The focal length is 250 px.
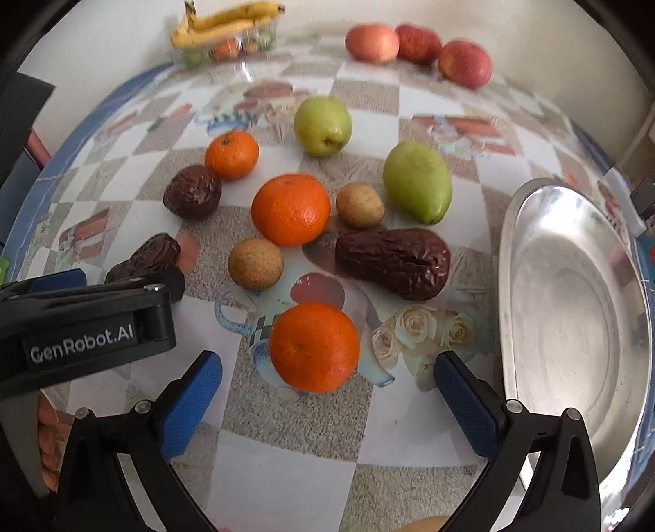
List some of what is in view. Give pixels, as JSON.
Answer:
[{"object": "steel bowl", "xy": [573, 295]}]

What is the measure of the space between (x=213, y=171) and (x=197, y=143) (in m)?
0.084

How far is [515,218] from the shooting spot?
105 millimetres

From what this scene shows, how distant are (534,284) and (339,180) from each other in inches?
5.82

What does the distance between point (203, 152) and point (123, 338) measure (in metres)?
0.172

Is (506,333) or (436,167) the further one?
(436,167)

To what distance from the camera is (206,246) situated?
13.6 cm

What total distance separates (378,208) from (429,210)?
2.6cm

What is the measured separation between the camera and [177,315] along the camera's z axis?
0.396 ft

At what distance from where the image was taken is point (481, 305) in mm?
122

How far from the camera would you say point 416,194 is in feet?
0.380

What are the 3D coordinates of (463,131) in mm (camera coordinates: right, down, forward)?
(124, -135, 172)

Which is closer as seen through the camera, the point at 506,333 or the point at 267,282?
the point at 506,333

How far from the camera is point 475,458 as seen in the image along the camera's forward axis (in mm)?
90

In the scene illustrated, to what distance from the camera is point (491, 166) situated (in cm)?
16.0

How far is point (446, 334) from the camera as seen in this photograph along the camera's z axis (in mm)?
116

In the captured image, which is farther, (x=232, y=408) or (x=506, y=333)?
(x=232, y=408)

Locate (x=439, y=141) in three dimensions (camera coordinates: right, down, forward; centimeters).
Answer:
(9.3, -11.5, 16.8)
